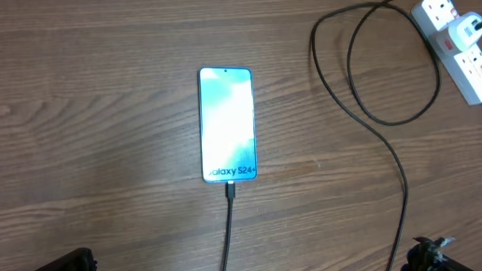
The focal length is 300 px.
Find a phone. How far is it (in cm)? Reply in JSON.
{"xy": [226, 100], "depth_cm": 42.1}
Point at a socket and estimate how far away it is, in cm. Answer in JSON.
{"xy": [467, 64], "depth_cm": 51.3}
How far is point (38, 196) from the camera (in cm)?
36.5
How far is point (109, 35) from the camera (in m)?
0.395
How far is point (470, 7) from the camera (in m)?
0.555
